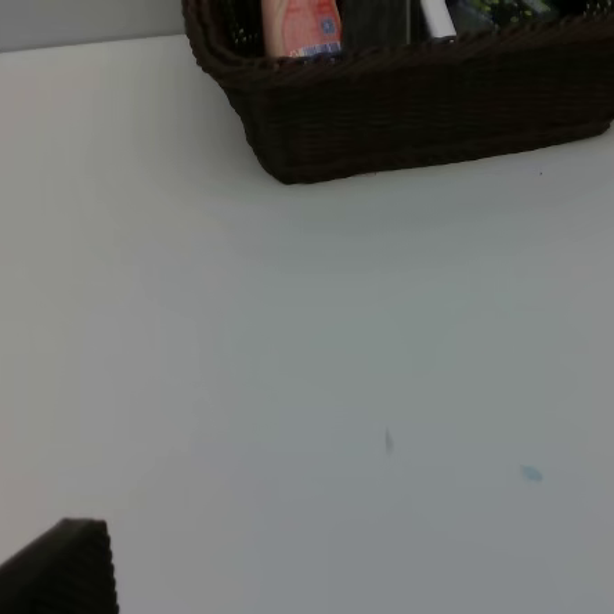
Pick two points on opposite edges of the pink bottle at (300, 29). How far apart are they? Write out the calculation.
Actual size ≈ 4.6 cm
Opposite edges: (263, 29), (340, 29)
Size in the image = 340 - 263 = 77 px
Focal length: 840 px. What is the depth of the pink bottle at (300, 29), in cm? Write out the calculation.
Depth = focal length · actual size / size in the image = 840 · 4.6 / 77 = 50.2 cm
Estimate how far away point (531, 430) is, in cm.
39.9
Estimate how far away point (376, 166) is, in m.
0.502
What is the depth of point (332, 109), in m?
0.455
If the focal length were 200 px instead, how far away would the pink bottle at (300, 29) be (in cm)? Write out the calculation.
Depth = focal length · actual size / size in the image = 200 · 4.6 / 77 = 11.9 cm
